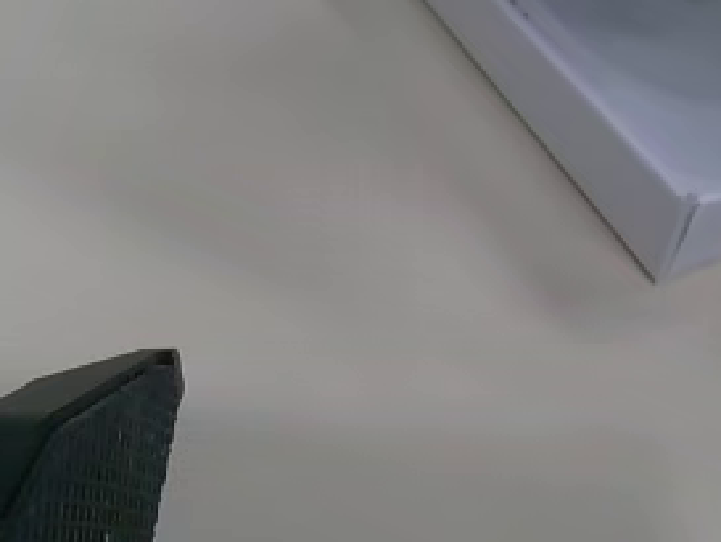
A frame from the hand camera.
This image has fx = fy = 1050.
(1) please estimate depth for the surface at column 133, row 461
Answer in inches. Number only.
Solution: 3.5
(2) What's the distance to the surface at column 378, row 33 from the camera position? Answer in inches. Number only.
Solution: 8.9
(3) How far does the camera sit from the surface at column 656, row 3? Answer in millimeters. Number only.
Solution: 226
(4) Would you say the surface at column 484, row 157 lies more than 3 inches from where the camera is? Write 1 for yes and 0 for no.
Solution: 1
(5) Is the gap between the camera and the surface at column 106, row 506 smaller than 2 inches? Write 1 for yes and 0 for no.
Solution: 0
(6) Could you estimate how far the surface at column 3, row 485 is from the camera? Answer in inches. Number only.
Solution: 2.7
